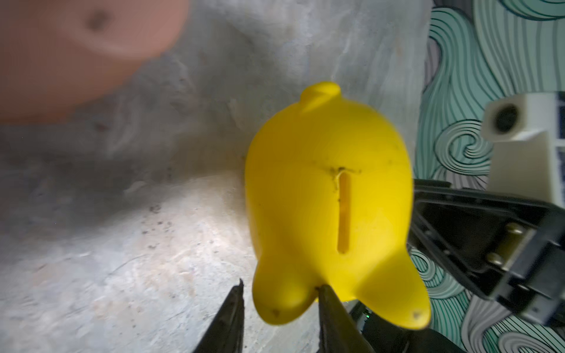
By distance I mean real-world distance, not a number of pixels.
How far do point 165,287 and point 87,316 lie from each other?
3.9 centimetres

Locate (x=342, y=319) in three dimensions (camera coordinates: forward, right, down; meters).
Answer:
(0.070, 0.023, 0.046)

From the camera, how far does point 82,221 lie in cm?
10.4

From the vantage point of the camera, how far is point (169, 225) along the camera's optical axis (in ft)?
0.438

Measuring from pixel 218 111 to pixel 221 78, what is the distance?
0.022 m

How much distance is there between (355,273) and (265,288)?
0.043 m

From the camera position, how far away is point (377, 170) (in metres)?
0.089

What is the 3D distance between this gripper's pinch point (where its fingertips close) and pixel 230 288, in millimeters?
98

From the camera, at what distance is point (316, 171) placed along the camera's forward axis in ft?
0.290

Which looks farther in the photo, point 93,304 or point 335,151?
point 93,304

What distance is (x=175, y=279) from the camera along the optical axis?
0.141 metres

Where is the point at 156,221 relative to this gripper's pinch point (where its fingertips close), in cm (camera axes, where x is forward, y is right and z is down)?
(3.2, -7.9, -2.6)

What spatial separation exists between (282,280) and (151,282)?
0.098 m

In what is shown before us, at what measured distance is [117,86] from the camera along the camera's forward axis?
4.12 inches

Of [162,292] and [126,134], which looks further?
[162,292]

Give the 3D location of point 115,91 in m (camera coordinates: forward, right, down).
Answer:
(0.105, -0.086, -0.044)

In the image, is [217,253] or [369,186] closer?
[369,186]

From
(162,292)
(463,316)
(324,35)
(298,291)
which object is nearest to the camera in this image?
(298,291)

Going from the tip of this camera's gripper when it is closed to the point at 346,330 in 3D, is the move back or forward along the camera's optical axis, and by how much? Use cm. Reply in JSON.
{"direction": "back", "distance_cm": 3.0}

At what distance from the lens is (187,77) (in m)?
0.126

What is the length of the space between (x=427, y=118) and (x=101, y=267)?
627 millimetres

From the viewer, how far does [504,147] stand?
0.523 ft

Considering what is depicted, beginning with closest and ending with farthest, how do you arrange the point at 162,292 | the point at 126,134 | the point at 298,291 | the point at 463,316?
the point at 298,291 < the point at 126,134 < the point at 162,292 < the point at 463,316

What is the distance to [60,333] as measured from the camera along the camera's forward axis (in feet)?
0.346

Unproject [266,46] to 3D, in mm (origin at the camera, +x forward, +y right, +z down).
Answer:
(160, -9, -102)

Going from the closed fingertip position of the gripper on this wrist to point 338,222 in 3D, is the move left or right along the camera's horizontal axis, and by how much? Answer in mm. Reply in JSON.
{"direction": "right", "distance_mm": 27}

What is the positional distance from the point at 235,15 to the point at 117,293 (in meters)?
0.187
